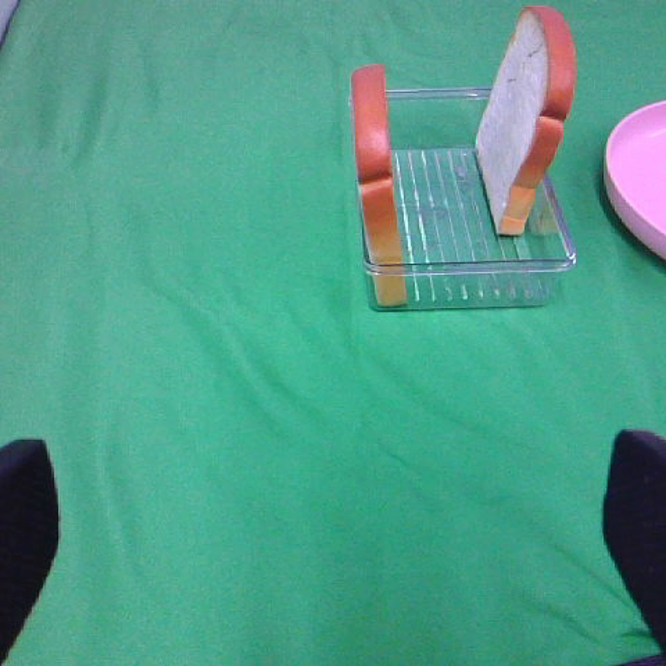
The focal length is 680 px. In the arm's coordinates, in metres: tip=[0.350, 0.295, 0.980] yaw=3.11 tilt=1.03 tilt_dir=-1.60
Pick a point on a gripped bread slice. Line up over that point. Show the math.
Gripped bread slice: at (532, 96)
Spot straight below the gripper: below the image
Offset right in the image ≈ 0.131 m
Offset up in the image ≈ 0.323 m
Image right, in the arm's axes = (cos(yaw), sin(yaw)) = (cos(3.11), sin(3.11)) = (-1.000, 0.032)
Image up, in the arm's axes = (-sin(yaw), cos(yaw)) = (-0.032, -1.000)
Move = offset right × image right + offset up × image up = 0.131 × (-1.000, 0.032) + 0.323 × (-0.032, -1.000) = (-0.141, -0.319) m
Goal = tip + move = (0.350, 0.295) + (-0.141, -0.319) = (0.209, -0.024) m
Length of the move = √((-0.141)² + (-0.319)²) = 0.349 m
Lined up before the move (within 0.02 m)? 0.349 ≥ 0.02, so no
